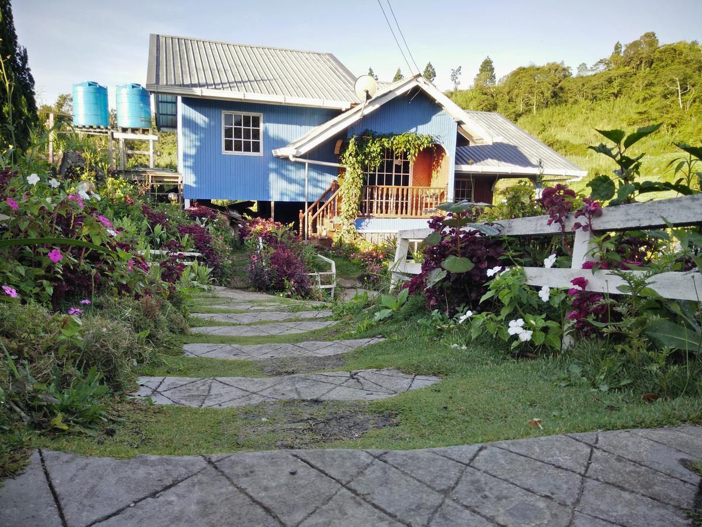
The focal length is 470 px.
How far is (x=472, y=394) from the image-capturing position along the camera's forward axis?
2533mm

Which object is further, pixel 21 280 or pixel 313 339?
pixel 313 339

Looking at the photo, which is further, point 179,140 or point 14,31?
point 179,140

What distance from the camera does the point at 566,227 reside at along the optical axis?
3.14 metres

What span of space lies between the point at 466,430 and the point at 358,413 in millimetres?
590

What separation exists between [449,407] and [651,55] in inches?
1452

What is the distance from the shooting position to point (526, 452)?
71.1 inches

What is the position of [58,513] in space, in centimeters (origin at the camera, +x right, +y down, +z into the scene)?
(-85, 73, 136)

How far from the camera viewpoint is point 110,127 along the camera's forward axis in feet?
50.5

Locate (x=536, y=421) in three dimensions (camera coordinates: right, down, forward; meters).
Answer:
(0.82, 0.70, 2.08)

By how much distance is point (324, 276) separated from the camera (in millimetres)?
10648

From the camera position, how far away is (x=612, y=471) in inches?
65.8

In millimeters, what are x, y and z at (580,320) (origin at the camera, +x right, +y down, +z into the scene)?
(1393, 347, 2846)

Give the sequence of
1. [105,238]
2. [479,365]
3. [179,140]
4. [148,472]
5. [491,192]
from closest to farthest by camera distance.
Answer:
[148,472]
[479,365]
[105,238]
[179,140]
[491,192]

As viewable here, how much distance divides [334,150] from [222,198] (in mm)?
3557

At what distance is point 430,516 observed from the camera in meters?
1.45

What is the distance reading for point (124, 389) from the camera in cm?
268

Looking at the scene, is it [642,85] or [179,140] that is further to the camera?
[642,85]

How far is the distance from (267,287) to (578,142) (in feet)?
83.4

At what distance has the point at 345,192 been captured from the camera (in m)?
13.1

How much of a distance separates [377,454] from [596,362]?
155cm

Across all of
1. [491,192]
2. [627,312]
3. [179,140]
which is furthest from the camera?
[491,192]

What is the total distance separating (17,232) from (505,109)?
3630 cm
